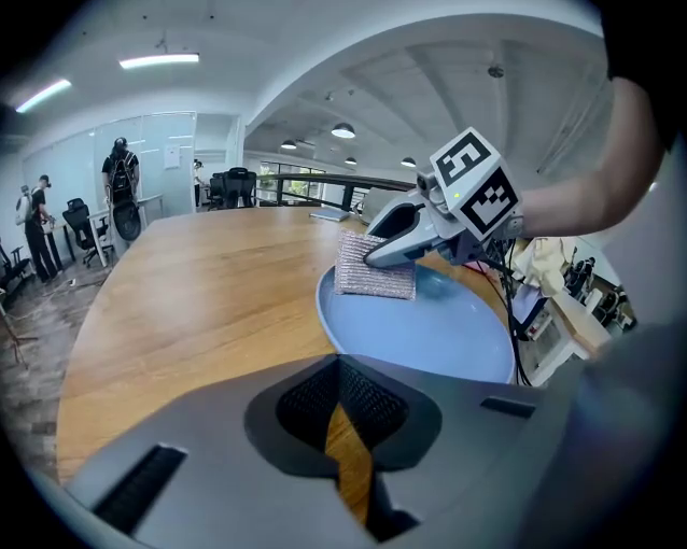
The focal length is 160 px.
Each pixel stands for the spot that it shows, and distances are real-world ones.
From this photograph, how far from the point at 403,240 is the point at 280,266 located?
19.7 cm

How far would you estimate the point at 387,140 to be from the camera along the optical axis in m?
4.22

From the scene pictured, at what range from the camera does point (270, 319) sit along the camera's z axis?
165 mm

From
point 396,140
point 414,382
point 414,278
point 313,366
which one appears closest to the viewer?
point 414,382

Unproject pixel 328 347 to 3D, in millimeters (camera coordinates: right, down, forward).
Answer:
(-14, 71, 150)

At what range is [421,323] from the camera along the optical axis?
0.18 meters

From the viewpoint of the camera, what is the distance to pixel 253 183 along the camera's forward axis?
2.03 metres

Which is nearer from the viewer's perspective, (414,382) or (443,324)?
(414,382)

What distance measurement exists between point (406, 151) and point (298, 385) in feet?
20.12

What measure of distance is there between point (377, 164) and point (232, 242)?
603.6cm

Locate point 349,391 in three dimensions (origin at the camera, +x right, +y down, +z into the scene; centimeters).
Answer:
(0.4, 7.3, 8.9)

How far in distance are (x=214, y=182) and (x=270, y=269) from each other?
5.36 meters

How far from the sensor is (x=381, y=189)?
650 mm

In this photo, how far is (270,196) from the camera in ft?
12.64

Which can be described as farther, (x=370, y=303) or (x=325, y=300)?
(x=370, y=303)

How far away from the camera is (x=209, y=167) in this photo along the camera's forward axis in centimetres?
334.3

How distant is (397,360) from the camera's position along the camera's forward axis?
0.14 meters

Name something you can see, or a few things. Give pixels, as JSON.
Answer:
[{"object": "glass partition", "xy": [65, 170]}]
